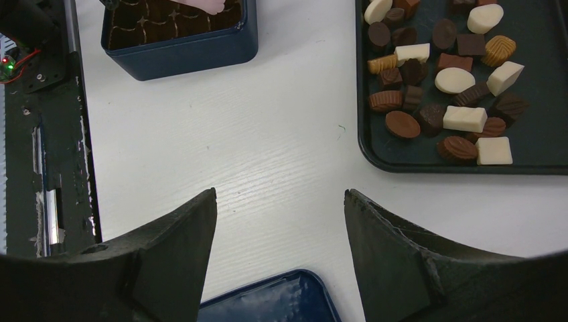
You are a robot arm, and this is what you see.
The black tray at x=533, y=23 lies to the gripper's right.
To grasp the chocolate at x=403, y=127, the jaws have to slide right.
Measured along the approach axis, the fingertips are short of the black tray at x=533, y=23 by 245 millimeters.
